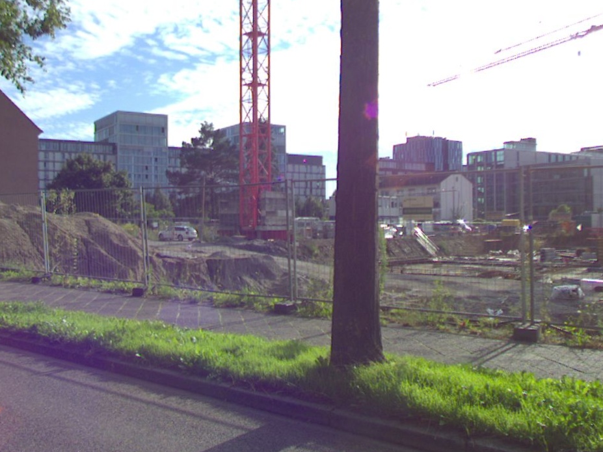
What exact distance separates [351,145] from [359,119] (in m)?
0.21

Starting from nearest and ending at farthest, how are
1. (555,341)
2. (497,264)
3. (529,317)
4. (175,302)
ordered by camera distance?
(529,317) → (175,302) → (555,341) → (497,264)

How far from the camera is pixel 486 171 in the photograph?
8398 mm

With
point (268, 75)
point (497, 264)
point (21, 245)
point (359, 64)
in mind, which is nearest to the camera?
point (359, 64)

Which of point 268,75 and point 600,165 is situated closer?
point 600,165

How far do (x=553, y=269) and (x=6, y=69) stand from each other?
12.7 meters

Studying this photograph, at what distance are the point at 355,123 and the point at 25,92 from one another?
1265 cm

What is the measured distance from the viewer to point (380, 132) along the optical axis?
5560mm

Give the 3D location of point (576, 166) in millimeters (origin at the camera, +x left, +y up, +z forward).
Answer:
(-3079, 665, 7779)

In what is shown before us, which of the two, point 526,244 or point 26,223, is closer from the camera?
point 526,244

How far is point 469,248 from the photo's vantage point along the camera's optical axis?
80381 mm

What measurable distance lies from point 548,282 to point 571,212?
2.79 ft

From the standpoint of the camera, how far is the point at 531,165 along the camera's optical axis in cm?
797

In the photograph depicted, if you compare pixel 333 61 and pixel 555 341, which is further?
pixel 555 341

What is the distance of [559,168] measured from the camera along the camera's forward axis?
7.81 m

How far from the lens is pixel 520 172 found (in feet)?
26.2

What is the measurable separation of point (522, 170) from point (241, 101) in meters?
51.7

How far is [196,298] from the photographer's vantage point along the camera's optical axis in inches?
439

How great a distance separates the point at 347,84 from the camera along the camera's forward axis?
548 centimetres

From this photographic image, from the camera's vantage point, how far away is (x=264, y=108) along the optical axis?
58.0 meters

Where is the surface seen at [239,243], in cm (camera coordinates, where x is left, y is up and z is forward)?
(517, -138, 5306)

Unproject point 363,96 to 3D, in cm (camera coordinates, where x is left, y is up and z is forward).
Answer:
(-51, 104, 544)

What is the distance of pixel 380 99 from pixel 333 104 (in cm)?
40
